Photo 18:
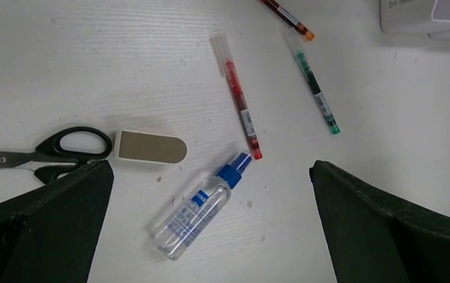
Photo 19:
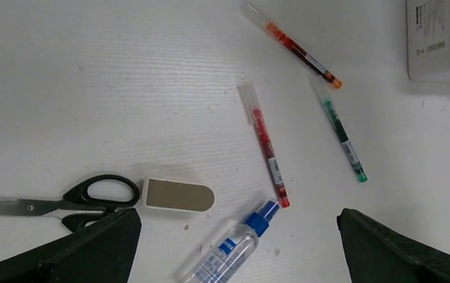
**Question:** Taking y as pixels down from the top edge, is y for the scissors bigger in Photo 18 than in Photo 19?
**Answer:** no

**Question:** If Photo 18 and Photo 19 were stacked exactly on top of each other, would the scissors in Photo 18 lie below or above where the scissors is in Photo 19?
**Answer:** above

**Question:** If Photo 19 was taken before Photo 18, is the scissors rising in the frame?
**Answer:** yes

